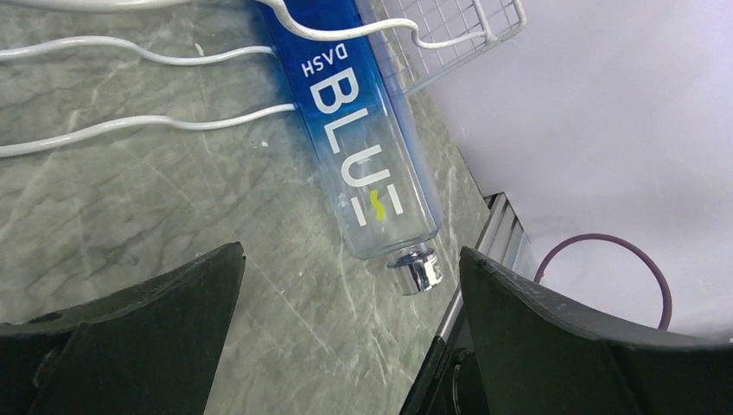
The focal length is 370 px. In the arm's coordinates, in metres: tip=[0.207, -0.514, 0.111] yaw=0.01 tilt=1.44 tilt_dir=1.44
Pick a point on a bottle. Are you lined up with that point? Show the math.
Bottle: pixel (363, 146)
Going straight down, the gripper lands at: (233, 292)
Error right in the picture ≈ 0.033 m
Error up in the picture ≈ 0.085 m
Picture right, in the arm's axes = (cos(yaw), sin(yaw)) = (cos(0.01), sin(0.01)) = (1.000, 0.010)
Picture up, in the arm's axes = (-sin(yaw), cos(yaw)) = (-0.010, 1.000)
Move = error right × picture right + error up × picture up = 0.033 × (1.000, 0.010) + 0.085 × (-0.010, 1.000) = (0.032, 0.085) m
Target = tip + move = (0.207, -0.514) + (0.032, 0.085) = (0.239, -0.429) m
Distance to move = √(0.032² + 0.085²) = 0.091 m
Lined up (within 0.02 m)? 0.091 ≥ 0.02, so no
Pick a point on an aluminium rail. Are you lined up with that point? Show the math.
Aluminium rail: pixel (509, 233)
Going straight down, the gripper lands at: (233, 292)
Error right in the picture ≈ 0.375 m
Error up in the picture ≈ 0.157 m
Picture right, in the arm's axes = (cos(yaw), sin(yaw)) = (cos(0.01), sin(0.01)) = (1.000, 0.010)
Picture up, in the arm's axes = (-sin(yaw), cos(yaw)) = (-0.010, 1.000)
Move = error right × picture right + error up × picture up = 0.375 × (1.000, 0.010) + 0.157 × (-0.010, 1.000) = (0.373, 0.161) m
Target = tip + move = (0.207, -0.514) + (0.373, 0.161) = (0.580, -0.353) m
Distance to move = √(0.373² + 0.161²) = 0.406 m
Lined up (within 0.02 m)? 0.406 ≥ 0.02, so no
